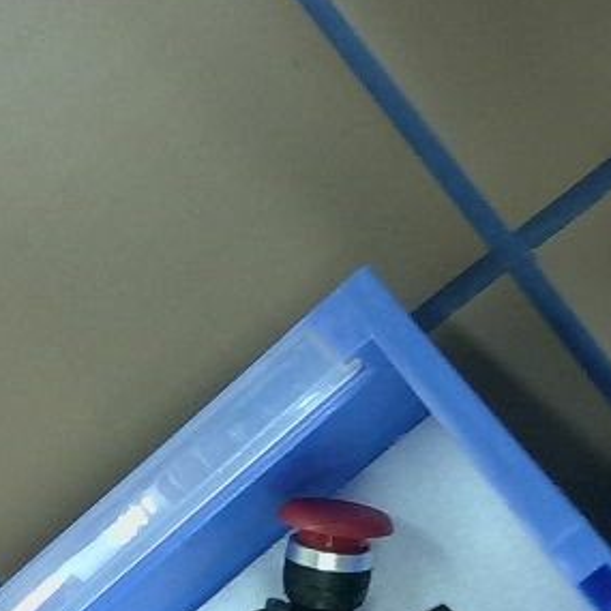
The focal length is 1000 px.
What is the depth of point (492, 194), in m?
0.377
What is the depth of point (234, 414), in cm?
32.7
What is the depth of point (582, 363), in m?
0.374
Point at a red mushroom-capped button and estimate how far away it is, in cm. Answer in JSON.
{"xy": [329, 524], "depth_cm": 32.5}
